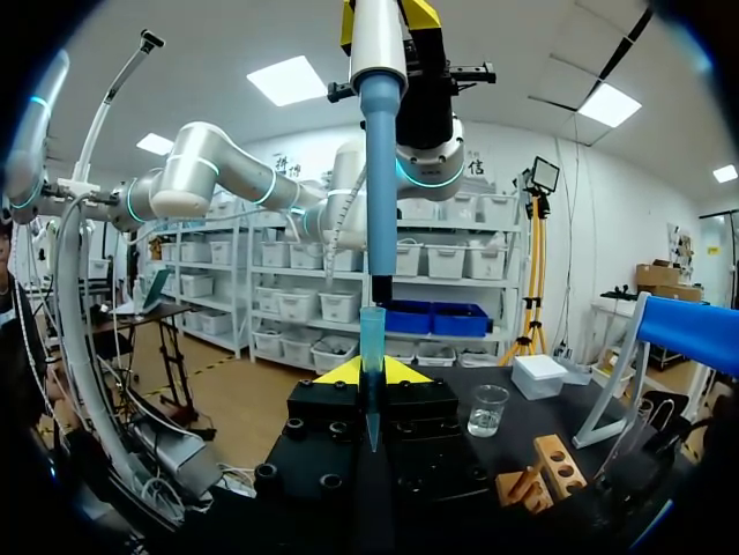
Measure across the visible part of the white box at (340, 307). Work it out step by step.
Actual size ≈ 24.2 cm
Opposite edges: (340, 293), (340, 322)
Apparent size = 322 - 293 = 29 px
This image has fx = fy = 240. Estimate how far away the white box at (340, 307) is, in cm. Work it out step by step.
Depth = focal length * actual size / apparent size = 240 * 24.2 / 29 = 200.3 cm
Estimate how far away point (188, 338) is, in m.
2.339
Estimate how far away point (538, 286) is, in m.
1.707
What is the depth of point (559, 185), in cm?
195.2
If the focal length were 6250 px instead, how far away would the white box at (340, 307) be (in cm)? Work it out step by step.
Depth = focal length * actual size / apparent size = 6250 * 24.2 / 29 = 5215.5 cm
